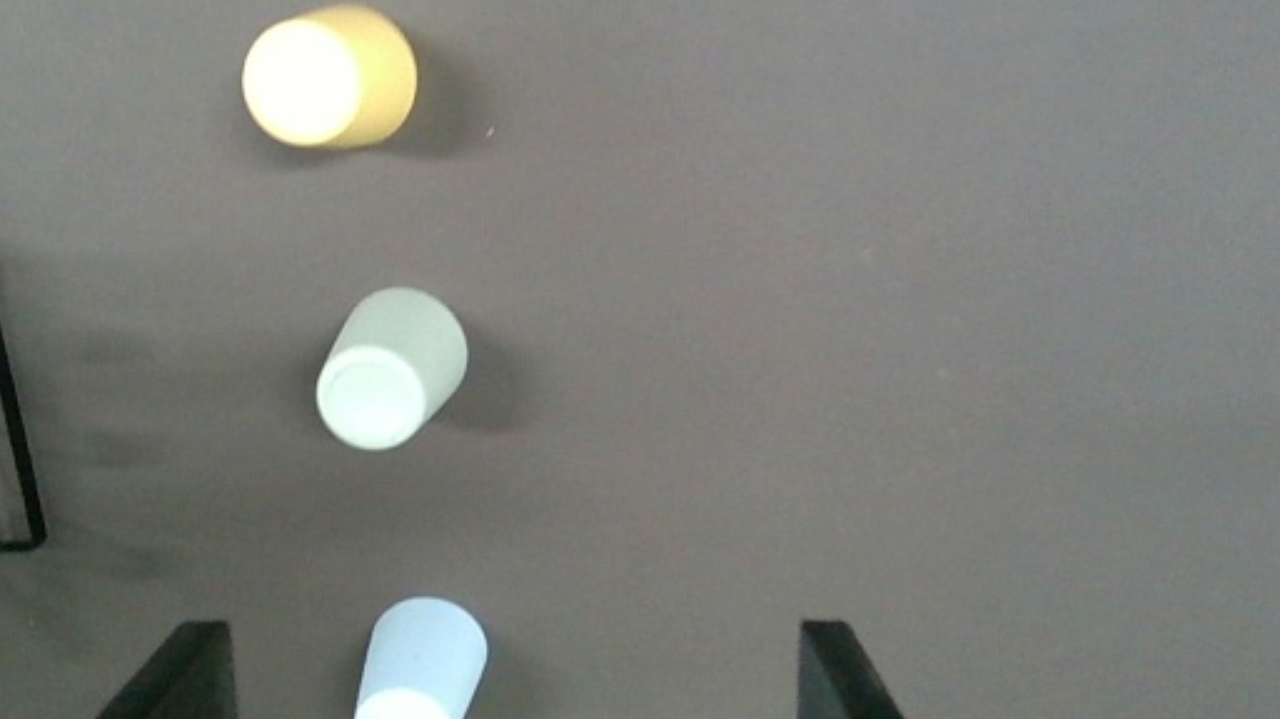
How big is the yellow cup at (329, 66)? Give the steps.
Actual size: about 7.1 cm
Edges: (329, 8), (329, 148)
Size in pixels = 148 - 8 = 140 px
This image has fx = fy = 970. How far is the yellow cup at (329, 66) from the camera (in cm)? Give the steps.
Distance = focal length * actual size / size in pixels = 970 * 7.1 / 140 = 49.2 cm
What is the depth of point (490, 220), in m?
0.551
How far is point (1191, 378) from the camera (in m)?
0.561
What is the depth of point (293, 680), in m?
0.640
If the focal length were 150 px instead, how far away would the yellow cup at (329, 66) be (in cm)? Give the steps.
Distance = focal length * actual size / size in pixels = 150 * 7.1 / 140 = 7.6 cm
